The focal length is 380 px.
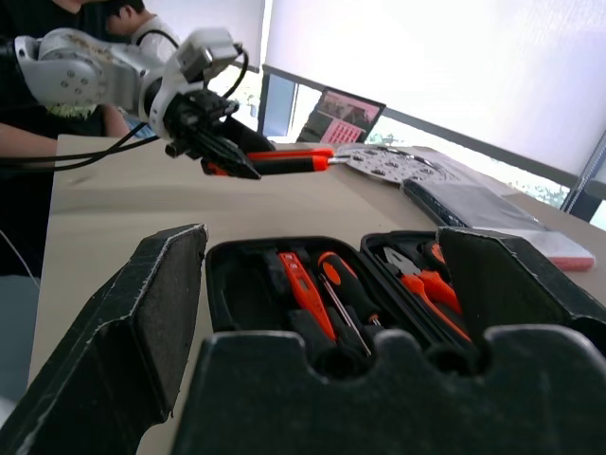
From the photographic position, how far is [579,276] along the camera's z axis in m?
0.477

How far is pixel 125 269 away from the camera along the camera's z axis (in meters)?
0.067

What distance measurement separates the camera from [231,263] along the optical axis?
0.326 meters

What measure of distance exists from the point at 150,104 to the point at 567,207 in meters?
0.816

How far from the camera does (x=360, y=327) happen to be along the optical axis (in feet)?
0.900

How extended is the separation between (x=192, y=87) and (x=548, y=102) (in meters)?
0.744

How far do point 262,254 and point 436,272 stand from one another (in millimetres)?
159

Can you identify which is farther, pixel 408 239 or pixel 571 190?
pixel 571 190

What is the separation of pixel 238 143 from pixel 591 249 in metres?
0.548

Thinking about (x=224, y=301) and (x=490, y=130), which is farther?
(x=490, y=130)

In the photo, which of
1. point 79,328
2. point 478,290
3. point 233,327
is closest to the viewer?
point 79,328

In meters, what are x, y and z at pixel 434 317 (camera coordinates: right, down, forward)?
(0.103, 0.069, 0.283)

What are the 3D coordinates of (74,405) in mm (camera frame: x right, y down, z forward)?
(-32, 25, 52)

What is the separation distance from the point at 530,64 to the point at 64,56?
0.841 m

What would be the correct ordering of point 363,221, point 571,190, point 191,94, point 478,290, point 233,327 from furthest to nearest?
point 571,190 > point 363,221 > point 191,94 > point 233,327 > point 478,290

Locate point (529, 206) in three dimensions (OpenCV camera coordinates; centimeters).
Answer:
(42.7, -3.8, 68.5)

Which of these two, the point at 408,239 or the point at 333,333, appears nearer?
the point at 333,333

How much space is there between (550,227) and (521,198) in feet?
0.369

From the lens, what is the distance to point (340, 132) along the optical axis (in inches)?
41.79

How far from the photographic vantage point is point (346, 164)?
71.5 centimetres

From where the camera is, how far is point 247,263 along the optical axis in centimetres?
33.2

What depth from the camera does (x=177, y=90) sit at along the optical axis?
33.0cm

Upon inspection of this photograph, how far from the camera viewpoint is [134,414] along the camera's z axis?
6.2 centimetres
